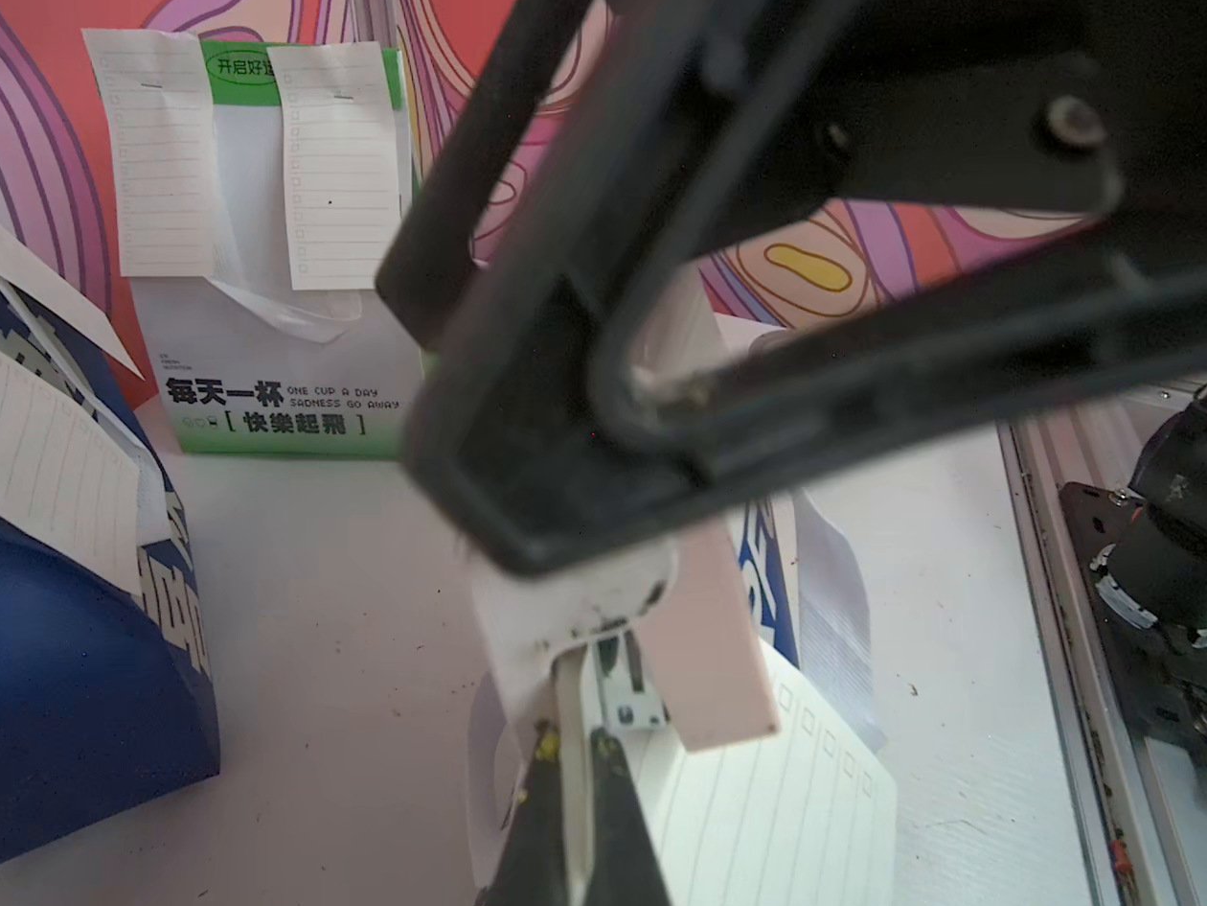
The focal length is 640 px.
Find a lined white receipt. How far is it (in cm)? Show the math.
Location: (330, 80)
Opposite edges: (283, 171), (397, 160)
Size in the image = sqrt((397 - 283)^2 + (171 - 160)^2) = 115 px
Real size: about 7.2 cm
Depth = focal length * real size / size in the image = 640 * 7.2 / 115 = 40.1 cm
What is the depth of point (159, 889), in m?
0.294
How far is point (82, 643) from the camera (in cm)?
25.1
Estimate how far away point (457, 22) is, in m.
0.711
